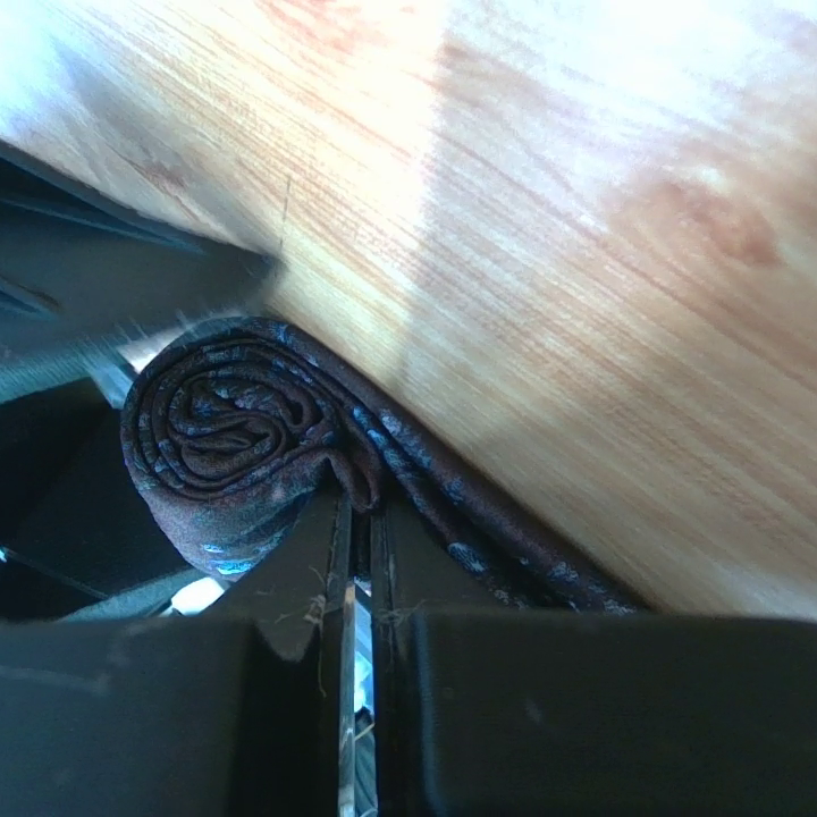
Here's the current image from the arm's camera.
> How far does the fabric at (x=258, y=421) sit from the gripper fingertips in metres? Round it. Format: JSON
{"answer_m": 0.03}
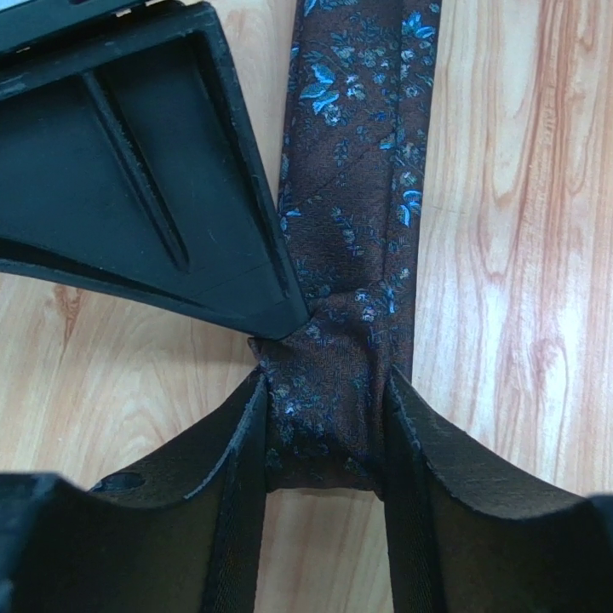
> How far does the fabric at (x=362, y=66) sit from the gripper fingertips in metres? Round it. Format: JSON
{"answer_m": 0.09}
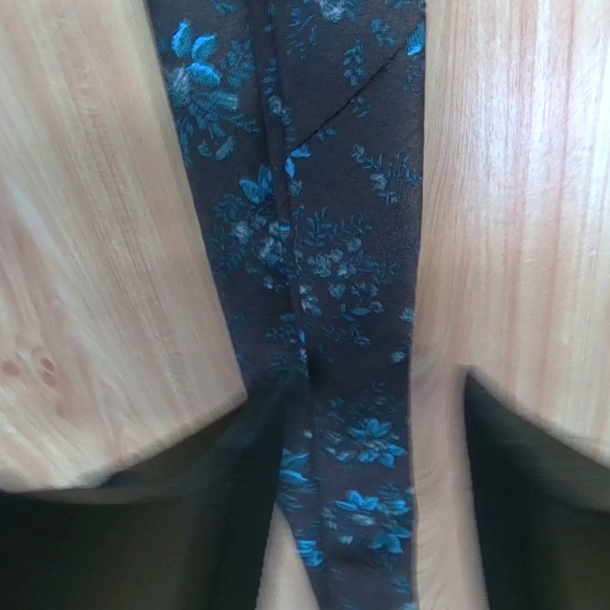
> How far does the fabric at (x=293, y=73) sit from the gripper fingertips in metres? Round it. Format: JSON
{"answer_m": 0.08}
